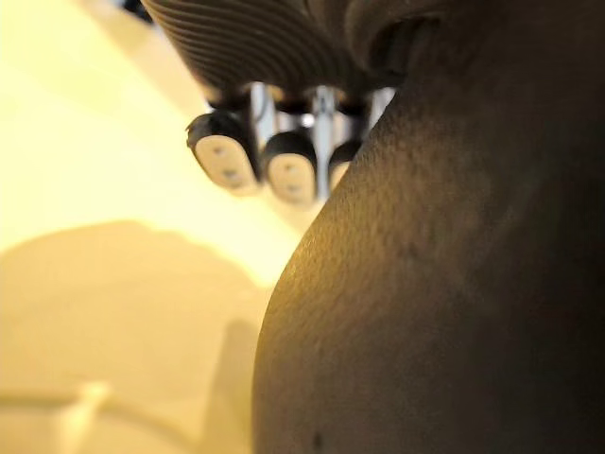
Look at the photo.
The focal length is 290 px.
Let me know the depth of the point at (420, 126). Measure in cm. Format: JSON -> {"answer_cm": 5.1}
In three-dimensional space, how far apart are the point at (243, 81) and the point at (282, 382), in cm? Format: JSON -> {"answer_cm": 8.2}
In this image, which is closer: the point at (573, 398) or the point at (233, 101)? Format: JSON -> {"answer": "point at (573, 398)"}
The point at (448, 366) or the point at (243, 81), farther from camera? Format: JSON -> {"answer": "point at (243, 81)"}
At what distance from the camera does the point at (9, 302) appear, in cm? Format: JSON -> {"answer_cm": 12.0}
Estimate depth: the point at (282, 382). Measure in cm. Format: JSON -> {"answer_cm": 7.0}
